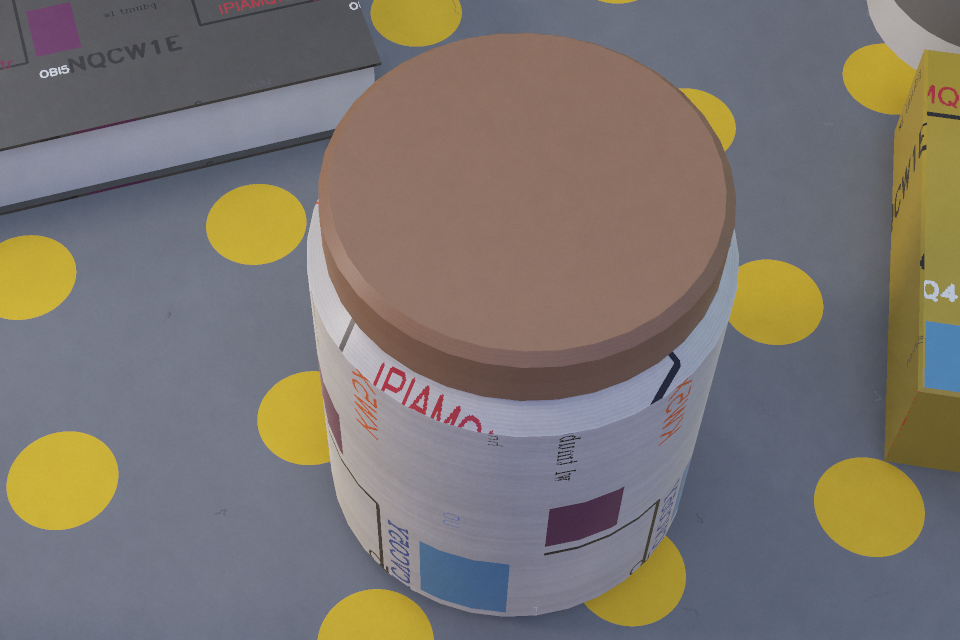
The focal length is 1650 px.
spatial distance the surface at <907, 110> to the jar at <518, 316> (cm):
18.5
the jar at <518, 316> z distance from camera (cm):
27.8
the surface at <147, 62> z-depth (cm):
41.4
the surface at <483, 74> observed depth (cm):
30.6
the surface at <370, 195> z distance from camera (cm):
29.1
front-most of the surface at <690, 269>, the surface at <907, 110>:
surface at <690, 269>
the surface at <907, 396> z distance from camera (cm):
36.7
